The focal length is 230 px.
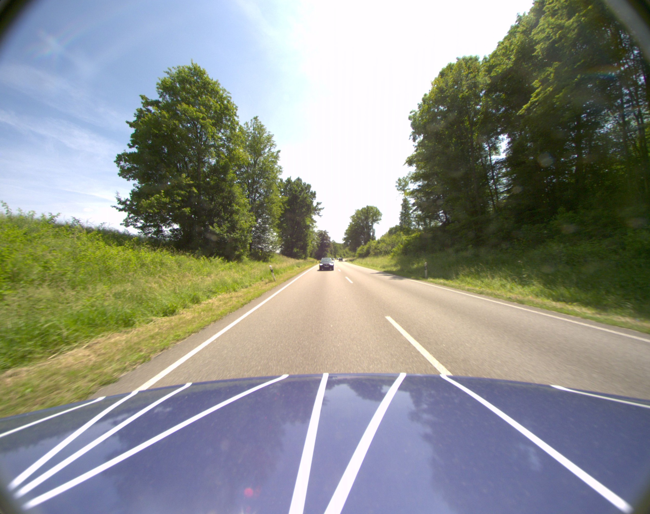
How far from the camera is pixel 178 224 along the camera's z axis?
2095 cm

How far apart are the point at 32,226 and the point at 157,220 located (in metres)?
6.59

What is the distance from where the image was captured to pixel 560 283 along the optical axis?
30.9ft

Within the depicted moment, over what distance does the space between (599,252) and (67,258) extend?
20381 millimetres

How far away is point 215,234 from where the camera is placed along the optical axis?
66.8ft

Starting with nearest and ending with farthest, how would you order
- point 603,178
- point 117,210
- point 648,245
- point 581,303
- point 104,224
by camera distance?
1. point 581,303
2. point 648,245
3. point 104,224
4. point 117,210
5. point 603,178

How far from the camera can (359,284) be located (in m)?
13.6

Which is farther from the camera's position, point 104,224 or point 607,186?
point 607,186

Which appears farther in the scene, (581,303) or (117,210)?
(117,210)

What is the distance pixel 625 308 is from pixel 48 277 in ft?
51.9

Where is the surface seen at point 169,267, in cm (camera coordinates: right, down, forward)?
(-768, 37, 1121)

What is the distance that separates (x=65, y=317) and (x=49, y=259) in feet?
15.3

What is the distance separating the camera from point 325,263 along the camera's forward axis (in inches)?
1047

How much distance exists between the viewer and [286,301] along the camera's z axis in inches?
352

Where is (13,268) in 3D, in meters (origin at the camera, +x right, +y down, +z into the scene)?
(-8.02, 0.22, 5.86)

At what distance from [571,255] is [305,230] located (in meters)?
55.1

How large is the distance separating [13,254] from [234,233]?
14.1m

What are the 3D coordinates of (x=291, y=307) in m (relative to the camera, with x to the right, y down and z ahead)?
(-1.20, 1.63, 7.75)

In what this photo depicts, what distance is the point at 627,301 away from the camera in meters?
7.14

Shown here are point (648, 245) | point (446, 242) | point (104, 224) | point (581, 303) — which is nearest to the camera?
point (581, 303)

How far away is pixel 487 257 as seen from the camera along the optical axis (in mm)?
17173

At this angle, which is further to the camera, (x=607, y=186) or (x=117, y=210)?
(x=607, y=186)

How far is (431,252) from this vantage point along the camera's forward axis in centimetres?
3163
